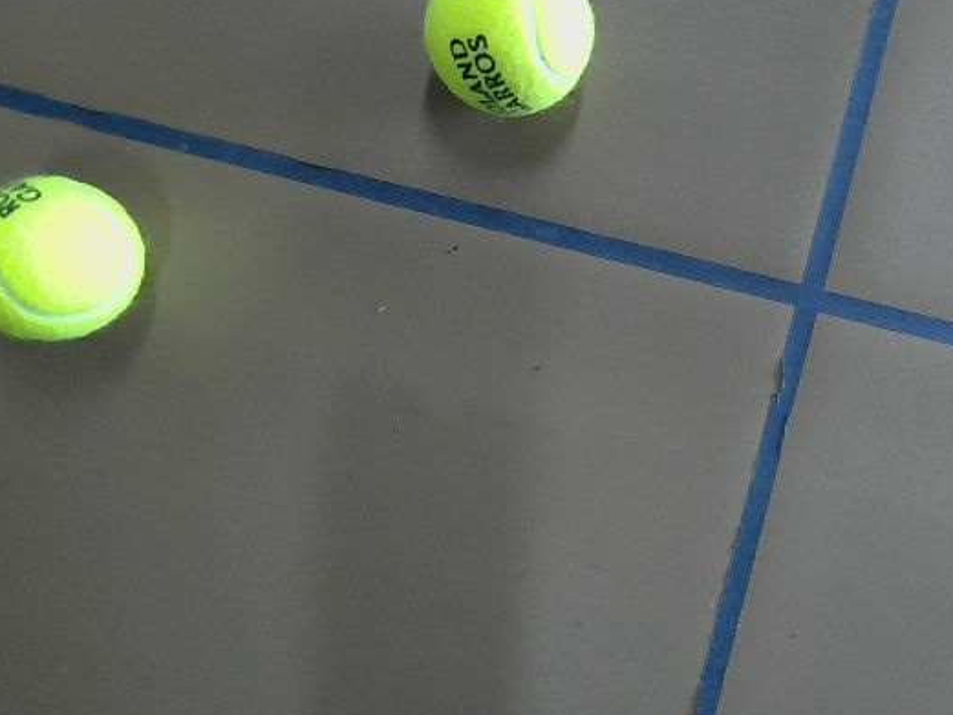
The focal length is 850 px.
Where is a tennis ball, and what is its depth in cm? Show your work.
Location: (509, 15)
Opposite edges: (426, 7), (590, 48)
Size in the image = √((590 - 426)² + (48 - 7)²) = 169 px
Physical size ≈ 6.5 cm
Depth = focal length · physical size / size in the image = 850 · 6.5 / 169 = 32.7 cm
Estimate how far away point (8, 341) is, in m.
0.383
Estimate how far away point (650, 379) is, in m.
0.376
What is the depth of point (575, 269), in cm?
37.7
